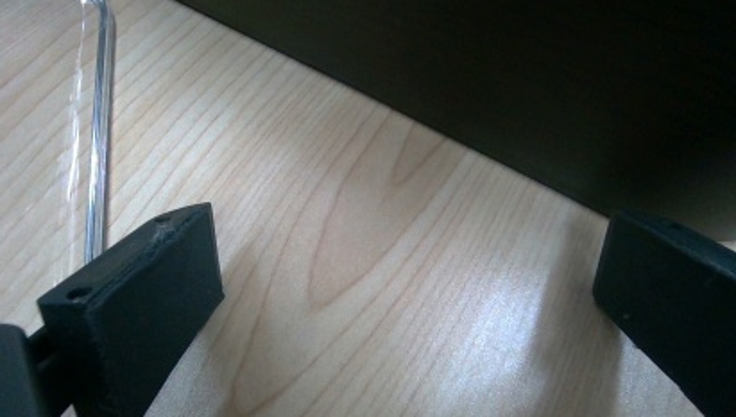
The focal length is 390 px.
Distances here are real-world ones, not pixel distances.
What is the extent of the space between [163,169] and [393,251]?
68mm

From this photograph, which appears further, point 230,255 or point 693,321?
point 230,255

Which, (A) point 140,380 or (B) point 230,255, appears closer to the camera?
(A) point 140,380

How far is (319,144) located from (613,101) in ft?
0.24

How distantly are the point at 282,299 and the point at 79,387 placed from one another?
4.4cm

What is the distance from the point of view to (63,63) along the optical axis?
0.13 meters

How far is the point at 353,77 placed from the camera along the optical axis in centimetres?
11.5

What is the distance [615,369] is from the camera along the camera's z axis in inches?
3.43

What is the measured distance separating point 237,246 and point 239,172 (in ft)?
0.07

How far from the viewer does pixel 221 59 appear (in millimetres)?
127

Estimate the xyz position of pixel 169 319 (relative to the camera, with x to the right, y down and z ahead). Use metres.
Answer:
(-0.035, 0.019, 0.068)

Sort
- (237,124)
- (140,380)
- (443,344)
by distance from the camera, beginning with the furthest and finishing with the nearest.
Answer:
(237,124)
(443,344)
(140,380)

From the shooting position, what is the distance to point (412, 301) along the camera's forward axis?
0.308 feet

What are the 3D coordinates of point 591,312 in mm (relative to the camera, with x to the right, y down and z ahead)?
(54, 25, 92)

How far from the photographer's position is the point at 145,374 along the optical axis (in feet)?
0.20

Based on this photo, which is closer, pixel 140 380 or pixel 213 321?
pixel 140 380

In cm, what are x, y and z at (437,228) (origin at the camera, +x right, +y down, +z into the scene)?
(1.8, 0.5, 10.2)

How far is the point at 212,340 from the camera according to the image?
0.09 metres

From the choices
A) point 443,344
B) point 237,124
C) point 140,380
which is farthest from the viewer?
point 237,124

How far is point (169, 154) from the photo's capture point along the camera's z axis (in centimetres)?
11.1

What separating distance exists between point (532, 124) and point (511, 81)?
13 mm

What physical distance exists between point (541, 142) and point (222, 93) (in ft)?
0.31

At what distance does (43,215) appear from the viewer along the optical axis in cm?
10.3
